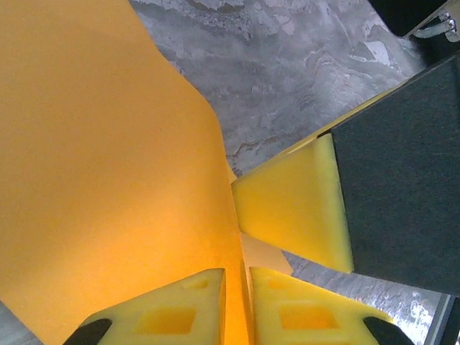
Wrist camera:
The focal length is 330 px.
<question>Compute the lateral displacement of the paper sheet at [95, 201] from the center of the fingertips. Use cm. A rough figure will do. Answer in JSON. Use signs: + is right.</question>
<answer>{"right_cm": -5}</answer>
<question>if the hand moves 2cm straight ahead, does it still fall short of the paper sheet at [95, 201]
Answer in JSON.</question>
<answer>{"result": true}</answer>
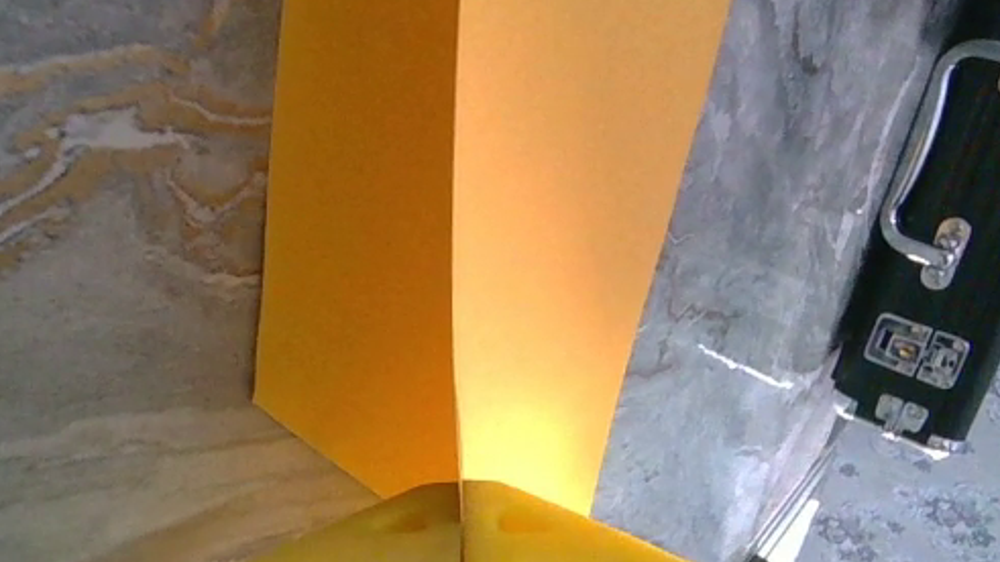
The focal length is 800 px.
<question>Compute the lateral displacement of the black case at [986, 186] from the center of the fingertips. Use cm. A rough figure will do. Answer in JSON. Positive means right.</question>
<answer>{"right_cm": 25}</answer>
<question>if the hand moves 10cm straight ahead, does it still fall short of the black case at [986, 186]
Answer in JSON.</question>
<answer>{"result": true}</answer>
